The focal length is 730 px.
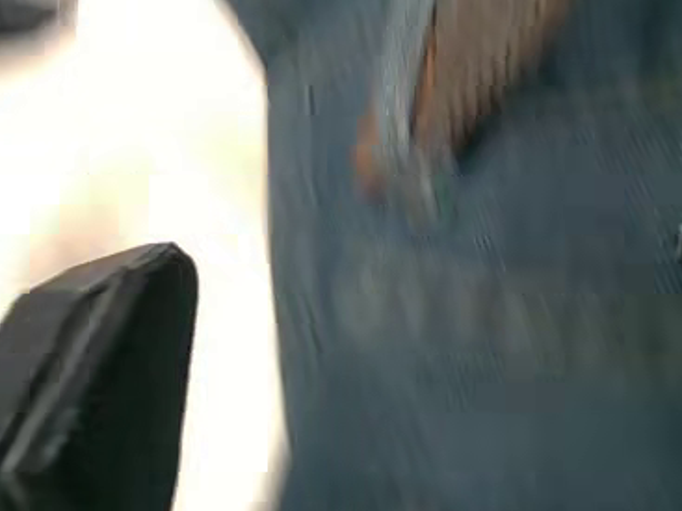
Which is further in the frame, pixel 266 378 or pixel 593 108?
pixel 266 378

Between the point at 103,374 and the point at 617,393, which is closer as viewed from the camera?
the point at 103,374

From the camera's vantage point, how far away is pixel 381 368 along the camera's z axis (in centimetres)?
15.6

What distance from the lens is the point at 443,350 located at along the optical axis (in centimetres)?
14.2

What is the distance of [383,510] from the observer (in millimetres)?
148

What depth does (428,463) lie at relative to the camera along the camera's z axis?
0.14 metres

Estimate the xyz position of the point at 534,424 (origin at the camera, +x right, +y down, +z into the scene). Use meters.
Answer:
(0.032, 0.028, 0.121)

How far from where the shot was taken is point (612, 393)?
0.11 m

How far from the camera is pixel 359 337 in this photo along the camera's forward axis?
0.541 ft

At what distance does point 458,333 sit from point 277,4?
12.7 centimetres

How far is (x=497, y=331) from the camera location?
13.3 centimetres

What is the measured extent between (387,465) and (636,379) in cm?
6.0

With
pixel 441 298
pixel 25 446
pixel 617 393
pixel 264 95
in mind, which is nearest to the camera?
pixel 25 446

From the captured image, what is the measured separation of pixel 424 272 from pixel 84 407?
98 millimetres

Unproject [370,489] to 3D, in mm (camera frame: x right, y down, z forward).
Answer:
(6, 48, 152)

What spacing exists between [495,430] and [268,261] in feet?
0.31

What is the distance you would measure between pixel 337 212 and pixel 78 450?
123 millimetres

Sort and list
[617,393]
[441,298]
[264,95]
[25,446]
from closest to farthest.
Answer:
1. [25,446]
2. [617,393]
3. [441,298]
4. [264,95]

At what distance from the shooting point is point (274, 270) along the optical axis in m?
0.20

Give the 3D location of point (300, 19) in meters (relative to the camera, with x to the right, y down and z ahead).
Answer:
(-0.012, -0.071, 0.214)

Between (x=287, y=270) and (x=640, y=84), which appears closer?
(x=640, y=84)

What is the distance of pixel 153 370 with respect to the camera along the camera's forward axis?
0.262 feet

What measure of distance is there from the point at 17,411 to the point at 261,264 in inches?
5.74
